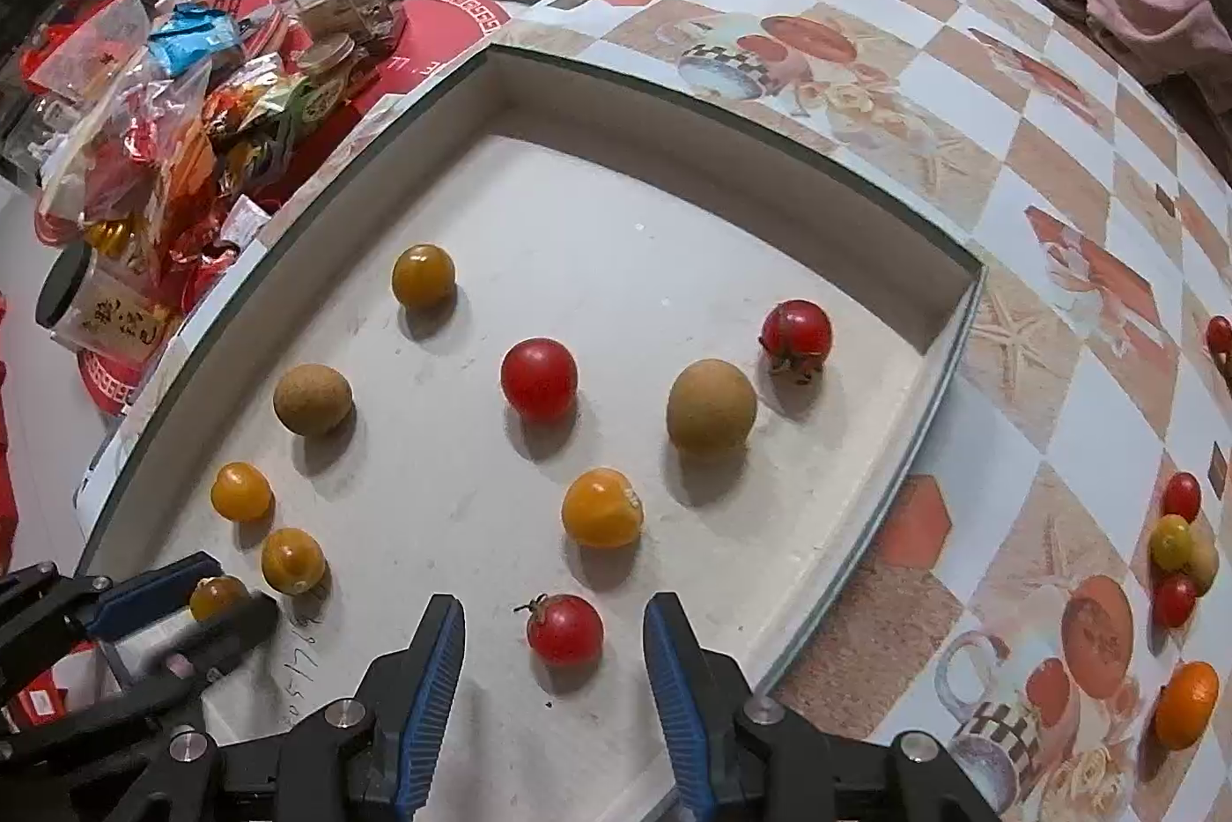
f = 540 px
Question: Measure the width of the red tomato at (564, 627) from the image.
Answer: 21 millimeters

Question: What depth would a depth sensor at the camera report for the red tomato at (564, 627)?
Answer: 138 millimeters

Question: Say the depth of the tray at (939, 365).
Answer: 124 millimeters

